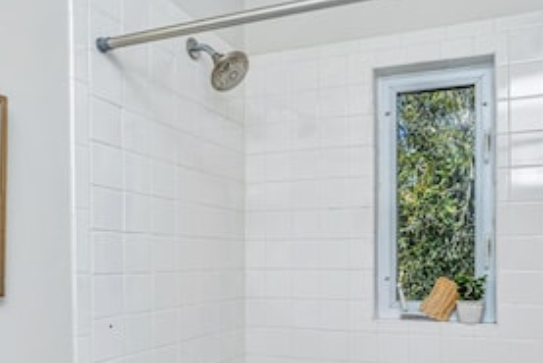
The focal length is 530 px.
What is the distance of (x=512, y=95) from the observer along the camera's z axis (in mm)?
1726

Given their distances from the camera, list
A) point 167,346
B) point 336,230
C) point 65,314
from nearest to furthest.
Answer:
point 65,314 → point 167,346 → point 336,230

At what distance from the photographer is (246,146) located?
2137mm

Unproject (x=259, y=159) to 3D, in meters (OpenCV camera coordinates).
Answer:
(-0.03, -0.07, 2.10)

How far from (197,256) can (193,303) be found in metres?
0.16

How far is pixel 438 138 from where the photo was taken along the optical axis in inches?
76.2

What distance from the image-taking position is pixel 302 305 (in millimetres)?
1942

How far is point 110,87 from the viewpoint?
4.94 ft

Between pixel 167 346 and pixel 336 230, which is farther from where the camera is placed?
pixel 336 230

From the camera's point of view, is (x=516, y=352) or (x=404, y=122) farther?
(x=404, y=122)

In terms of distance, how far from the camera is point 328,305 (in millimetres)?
1901

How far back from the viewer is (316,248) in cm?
195

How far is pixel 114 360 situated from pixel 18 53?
0.75 meters

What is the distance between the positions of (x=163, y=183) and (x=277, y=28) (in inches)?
34.5

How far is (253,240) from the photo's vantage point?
2.07 metres

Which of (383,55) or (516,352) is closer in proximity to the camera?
(516,352)

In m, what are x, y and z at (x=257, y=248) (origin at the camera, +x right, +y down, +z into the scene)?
(-0.04, 0.27, 2.06)

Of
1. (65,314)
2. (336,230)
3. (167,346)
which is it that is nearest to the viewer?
(65,314)

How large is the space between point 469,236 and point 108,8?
1318mm

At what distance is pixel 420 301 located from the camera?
1858 millimetres

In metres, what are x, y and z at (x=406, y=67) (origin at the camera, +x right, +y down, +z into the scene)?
(0.49, -0.39, 1.95)

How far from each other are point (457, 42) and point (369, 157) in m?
0.48

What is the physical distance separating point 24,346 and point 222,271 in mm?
829
